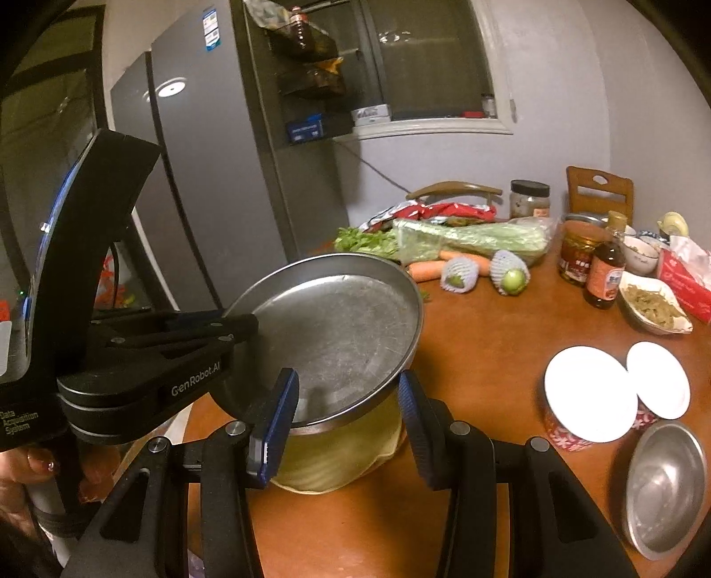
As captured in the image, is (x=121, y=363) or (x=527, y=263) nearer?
(x=121, y=363)

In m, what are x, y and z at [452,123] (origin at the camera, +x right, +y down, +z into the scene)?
(0.490, -0.877, 1.054)

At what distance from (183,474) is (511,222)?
55.1 centimetres

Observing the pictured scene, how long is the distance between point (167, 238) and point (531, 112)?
1.89 meters

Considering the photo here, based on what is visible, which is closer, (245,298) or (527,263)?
(245,298)

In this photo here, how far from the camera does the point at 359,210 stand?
1.46 m

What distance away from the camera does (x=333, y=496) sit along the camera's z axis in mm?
195

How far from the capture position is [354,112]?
1.15 metres

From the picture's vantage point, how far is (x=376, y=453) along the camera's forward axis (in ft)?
0.63

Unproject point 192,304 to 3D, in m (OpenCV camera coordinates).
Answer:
(-0.874, -0.001, 1.336)

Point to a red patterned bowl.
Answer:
(562, 434)

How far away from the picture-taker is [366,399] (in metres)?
0.12

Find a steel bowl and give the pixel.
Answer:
(667, 485)

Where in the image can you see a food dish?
(653, 307)

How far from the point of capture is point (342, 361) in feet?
0.51

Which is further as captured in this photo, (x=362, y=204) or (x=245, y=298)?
(x=362, y=204)

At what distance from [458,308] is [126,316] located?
387mm

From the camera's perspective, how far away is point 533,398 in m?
0.23

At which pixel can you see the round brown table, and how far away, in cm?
(489,347), 30.6 cm

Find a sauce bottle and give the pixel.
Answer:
[605, 276]

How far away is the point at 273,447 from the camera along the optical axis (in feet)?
0.24

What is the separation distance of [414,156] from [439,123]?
225 millimetres

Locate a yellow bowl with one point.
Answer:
(338, 454)
